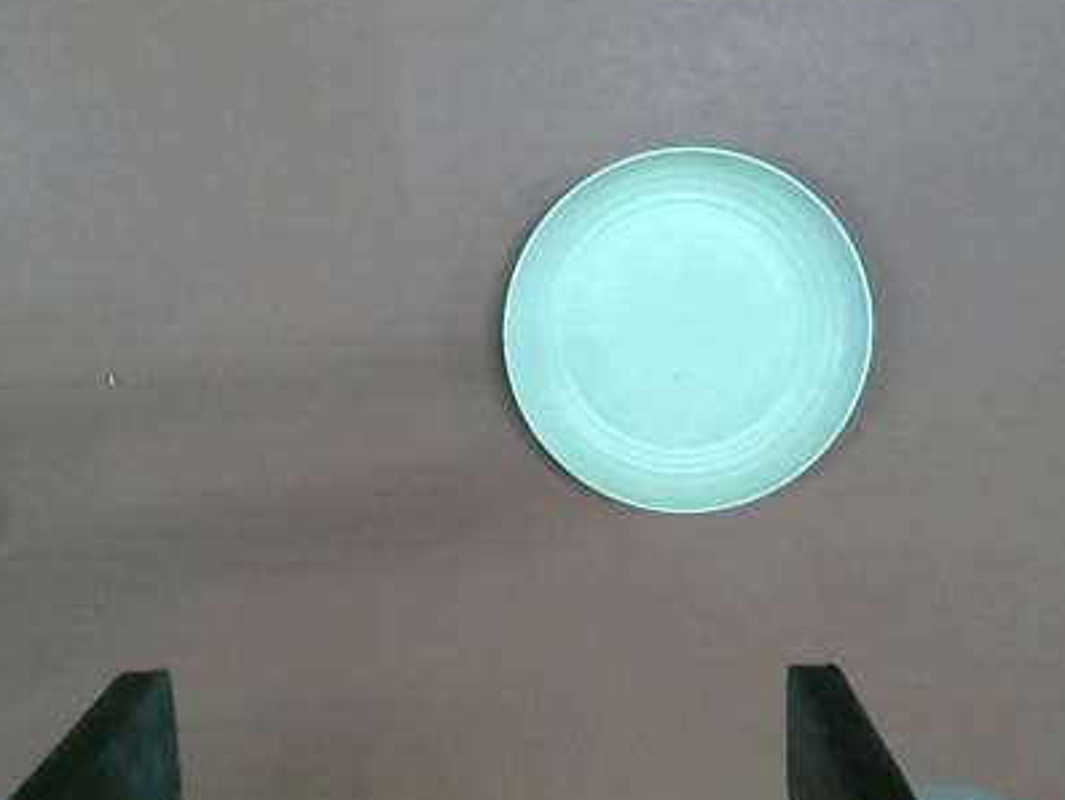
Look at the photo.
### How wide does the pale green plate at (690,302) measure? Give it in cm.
22

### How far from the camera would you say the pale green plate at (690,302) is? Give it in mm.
643

